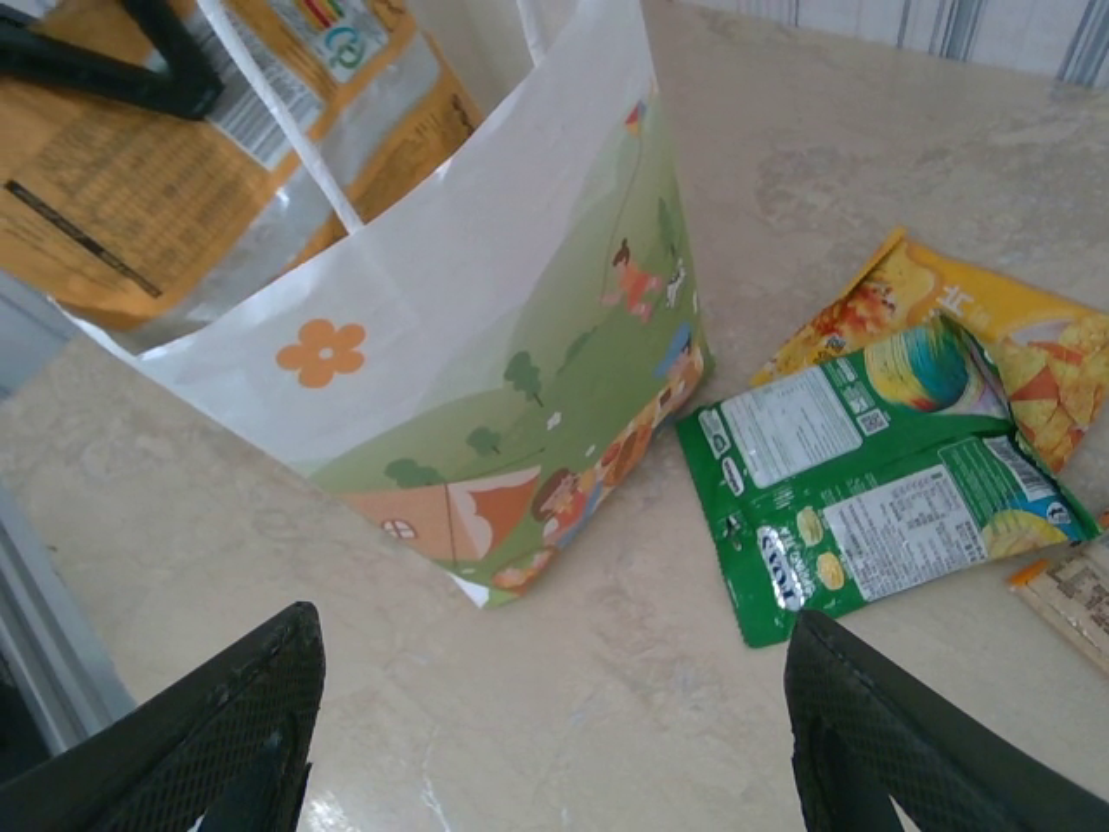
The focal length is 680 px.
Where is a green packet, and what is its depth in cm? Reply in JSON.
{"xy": [860, 477], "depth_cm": 33.8}
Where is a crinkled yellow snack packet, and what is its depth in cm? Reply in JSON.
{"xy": [1045, 338], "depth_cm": 35.2}
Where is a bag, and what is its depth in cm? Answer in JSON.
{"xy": [468, 368], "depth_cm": 23.0}
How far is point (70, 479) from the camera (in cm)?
54.5
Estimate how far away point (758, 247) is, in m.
0.465
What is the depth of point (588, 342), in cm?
27.0
